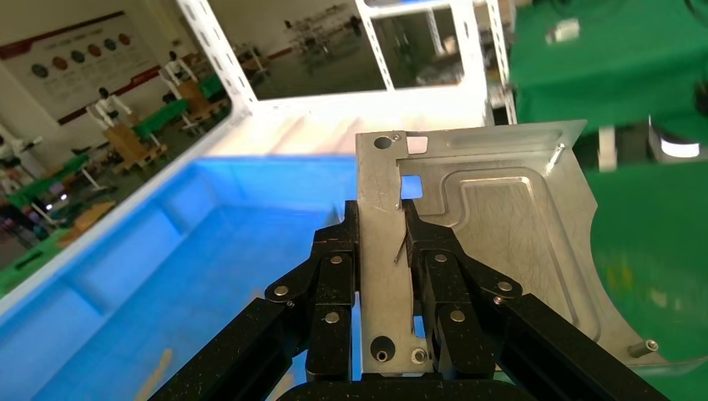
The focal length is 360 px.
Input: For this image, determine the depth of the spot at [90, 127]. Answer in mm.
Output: 4766 millimetres
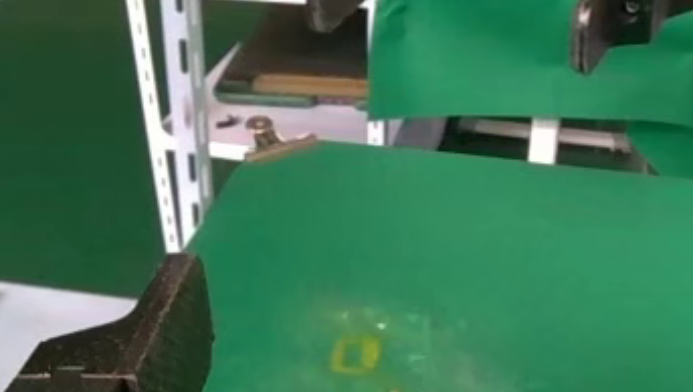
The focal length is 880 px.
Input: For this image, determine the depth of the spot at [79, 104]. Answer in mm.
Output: 2698 millimetres
